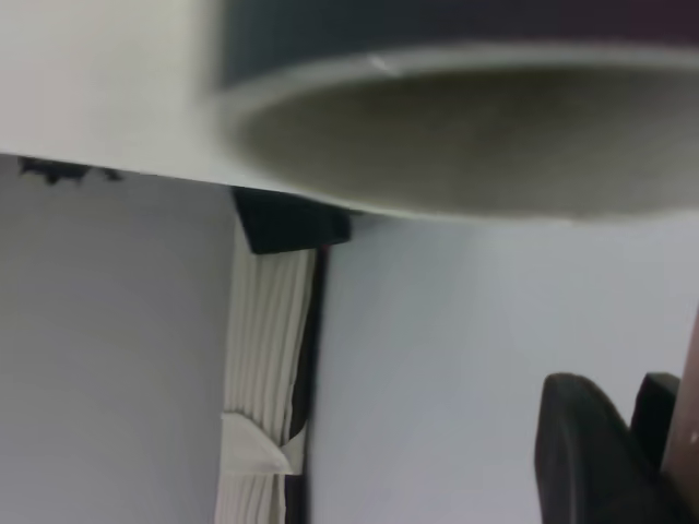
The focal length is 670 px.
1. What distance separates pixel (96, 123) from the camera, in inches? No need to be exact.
Maybe 15 inches.
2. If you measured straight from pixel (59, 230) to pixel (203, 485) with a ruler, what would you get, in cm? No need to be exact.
It's about 52 centimetres.
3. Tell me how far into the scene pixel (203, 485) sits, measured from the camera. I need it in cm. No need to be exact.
I'd say 122 centimetres.
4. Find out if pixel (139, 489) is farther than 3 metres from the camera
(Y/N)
N.
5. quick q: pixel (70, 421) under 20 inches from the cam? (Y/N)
N.
